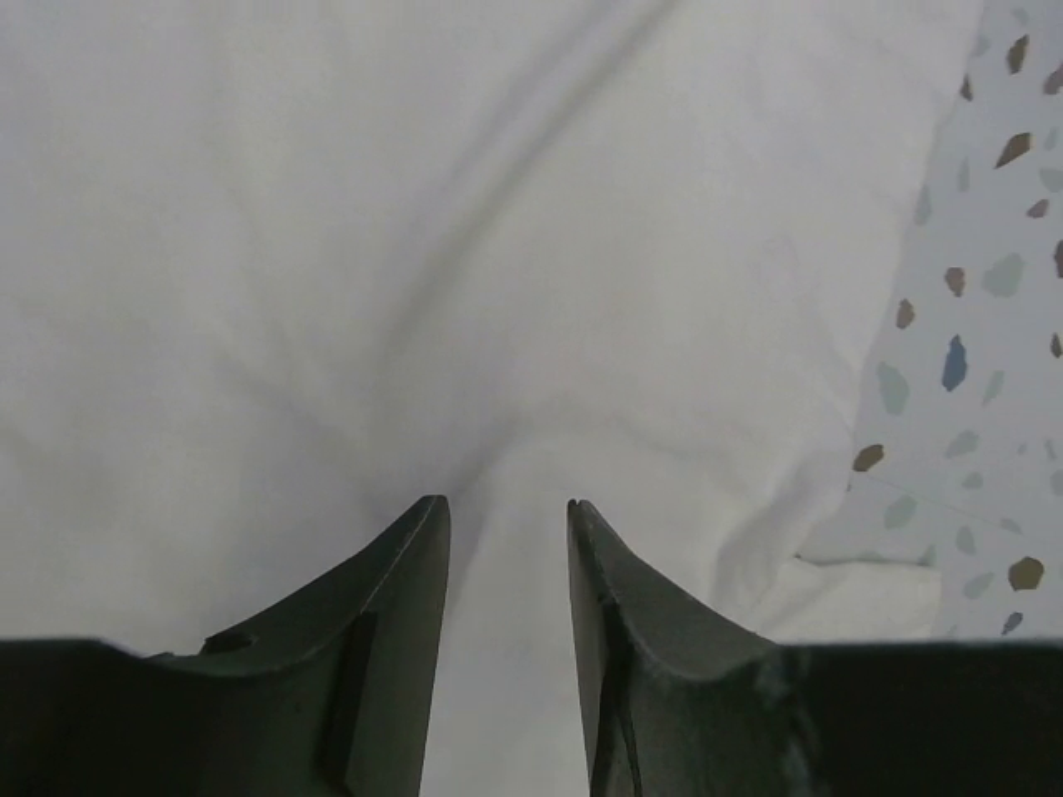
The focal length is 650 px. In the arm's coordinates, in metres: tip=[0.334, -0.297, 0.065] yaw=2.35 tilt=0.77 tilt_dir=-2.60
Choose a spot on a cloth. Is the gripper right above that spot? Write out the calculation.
Cloth: at (349, 258)
Going straight down, the gripper lands at: (479, 474)
Offset right in the image ≈ -0.035 m
Offset up in the image ≈ 0.060 m
Image right, in the arm's axes = (cos(yaw), sin(yaw)) = (cos(2.35), sin(2.35)) = (-0.703, 0.711)
Image up, in the arm's axes = (-sin(yaw), cos(yaw)) = (-0.711, -0.703)
Move = offset right × image right + offset up × image up = -0.035 × (-0.703, 0.711) + 0.060 × (-0.711, -0.703) = (-0.018, -0.067) m
Goal = tip + move = (0.334, -0.297) + (-0.018, -0.067) = (0.316, -0.364) m
Distance to move = √((-0.018)² + (-0.067)²) = 0.069 m
Lined up (within 0.02 m)? 0.069 ≥ 0.02, so no
